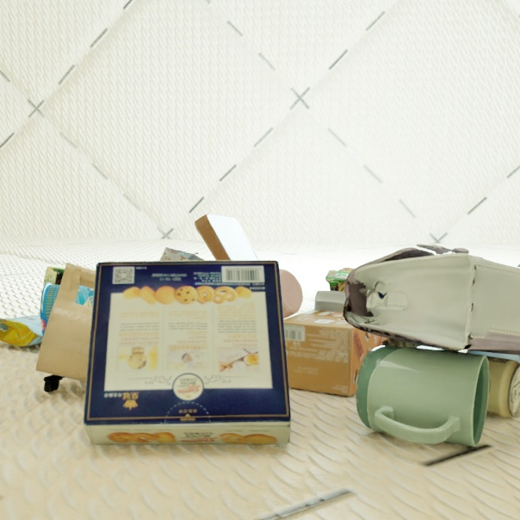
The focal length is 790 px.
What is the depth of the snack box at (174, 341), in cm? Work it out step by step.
Edges: (88, 351), (286, 351)
Physical span ≈ 18.4 cm
Span in the image = 286 - 88 = 198 px
Depth = focal length × physical span / span in the image = 790 × 18.4 / 198 = 73.4 cm
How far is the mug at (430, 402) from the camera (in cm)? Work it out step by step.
Edges: (356, 393), (488, 393)
Physical span ≈ 11.9 cm
Span in the image = 488 - 356 = 132 px
Depth = focal length × physical span / span in the image = 790 × 11.9 / 132 = 71.2 cm
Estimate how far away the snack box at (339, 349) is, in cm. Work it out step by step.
Edges: (285, 340), (383, 340)
Physical span ≈ 11.2 cm
Span in the image = 383 - 285 = 98 px
Depth = focal length × physical span / span in the image = 790 × 11.2 / 98 = 90.3 cm
